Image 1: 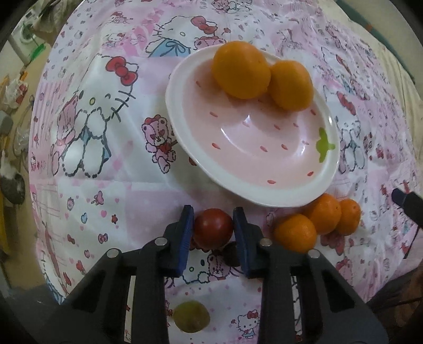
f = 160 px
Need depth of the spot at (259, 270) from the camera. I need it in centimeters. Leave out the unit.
6.4
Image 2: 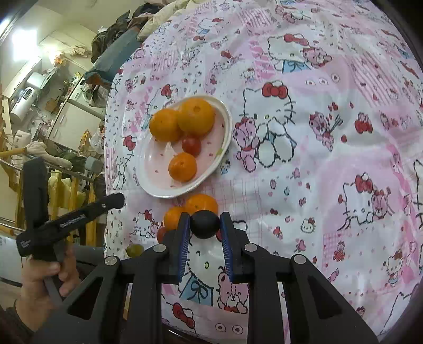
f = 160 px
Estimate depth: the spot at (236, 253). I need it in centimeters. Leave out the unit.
7.4
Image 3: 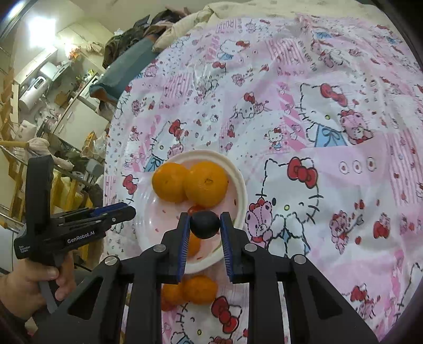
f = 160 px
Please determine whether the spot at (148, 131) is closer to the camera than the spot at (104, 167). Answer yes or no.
Yes
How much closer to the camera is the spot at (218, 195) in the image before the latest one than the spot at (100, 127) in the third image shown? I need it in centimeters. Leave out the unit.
190.6
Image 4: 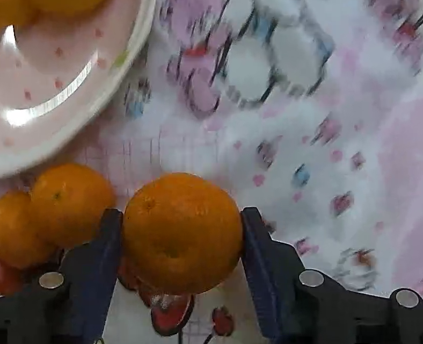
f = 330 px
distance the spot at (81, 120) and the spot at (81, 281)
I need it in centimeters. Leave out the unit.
9.2
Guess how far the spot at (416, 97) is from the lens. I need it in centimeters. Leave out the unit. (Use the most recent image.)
13.1
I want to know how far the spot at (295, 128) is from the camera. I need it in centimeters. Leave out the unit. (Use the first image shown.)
17.3
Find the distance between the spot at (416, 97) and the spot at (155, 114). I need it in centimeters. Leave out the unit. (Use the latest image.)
12.9
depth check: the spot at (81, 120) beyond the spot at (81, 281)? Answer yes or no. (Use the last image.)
Yes
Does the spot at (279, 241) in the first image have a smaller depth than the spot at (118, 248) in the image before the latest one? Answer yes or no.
Yes
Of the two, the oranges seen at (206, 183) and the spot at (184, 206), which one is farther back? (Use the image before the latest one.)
spot at (184, 206)
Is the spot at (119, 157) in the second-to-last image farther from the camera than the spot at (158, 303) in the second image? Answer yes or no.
Yes
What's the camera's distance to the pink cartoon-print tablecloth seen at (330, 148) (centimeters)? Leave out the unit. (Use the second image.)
15.3
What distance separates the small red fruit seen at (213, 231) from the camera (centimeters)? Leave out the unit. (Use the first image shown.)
10.9
